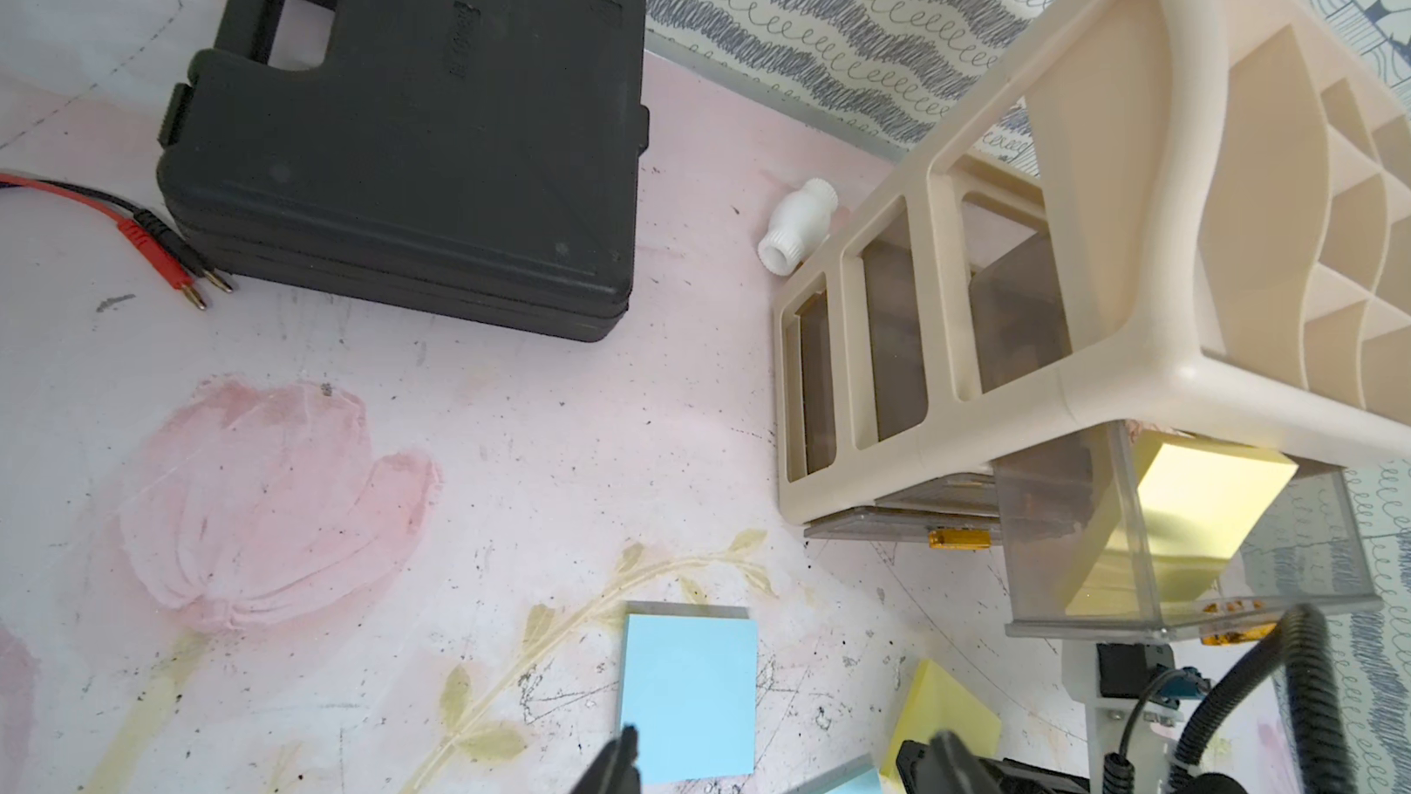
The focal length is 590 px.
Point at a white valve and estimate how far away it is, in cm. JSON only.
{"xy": [802, 217], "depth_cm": 42.0}
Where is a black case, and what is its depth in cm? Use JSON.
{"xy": [424, 174], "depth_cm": 26.8}
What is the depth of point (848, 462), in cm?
31.4
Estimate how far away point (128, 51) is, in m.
0.279
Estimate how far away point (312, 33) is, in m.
0.315
